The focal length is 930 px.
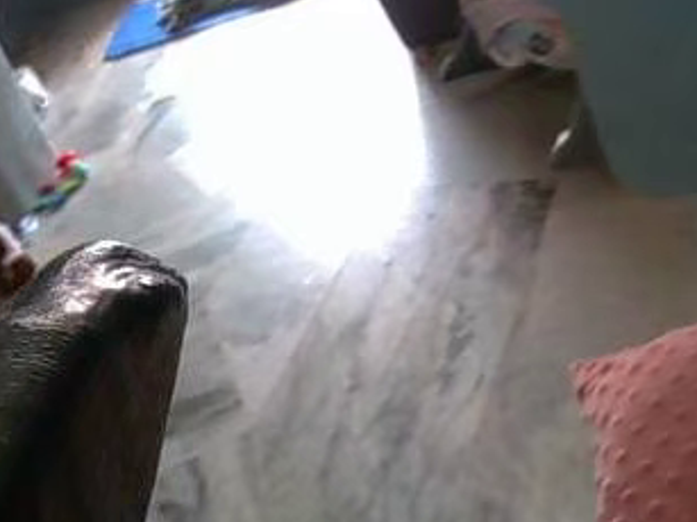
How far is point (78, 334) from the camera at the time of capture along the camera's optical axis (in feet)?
0.261

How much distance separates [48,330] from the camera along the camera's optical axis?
0.078 m

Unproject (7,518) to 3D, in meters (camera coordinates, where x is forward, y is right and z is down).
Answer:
(0.065, -0.023, 0.017)

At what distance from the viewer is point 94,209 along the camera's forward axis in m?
1.827

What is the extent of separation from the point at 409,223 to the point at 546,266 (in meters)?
0.263

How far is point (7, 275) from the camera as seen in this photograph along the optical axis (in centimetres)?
171.0

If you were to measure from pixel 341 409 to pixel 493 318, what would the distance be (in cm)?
23.2

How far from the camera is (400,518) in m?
1.034

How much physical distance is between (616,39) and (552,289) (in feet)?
2.383

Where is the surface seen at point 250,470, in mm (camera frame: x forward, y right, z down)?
(1166, -119, 260)

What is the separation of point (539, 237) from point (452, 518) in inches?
18.51

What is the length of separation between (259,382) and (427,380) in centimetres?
24.6

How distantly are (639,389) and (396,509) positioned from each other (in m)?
0.516

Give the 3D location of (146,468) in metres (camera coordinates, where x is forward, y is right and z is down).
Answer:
(0.094, -0.020, 0.021)

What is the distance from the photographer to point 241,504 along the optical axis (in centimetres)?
112.8

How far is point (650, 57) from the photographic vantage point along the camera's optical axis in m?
0.534

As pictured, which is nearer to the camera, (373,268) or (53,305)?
(53,305)

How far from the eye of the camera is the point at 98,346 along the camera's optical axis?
80mm

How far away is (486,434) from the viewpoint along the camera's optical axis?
1082mm
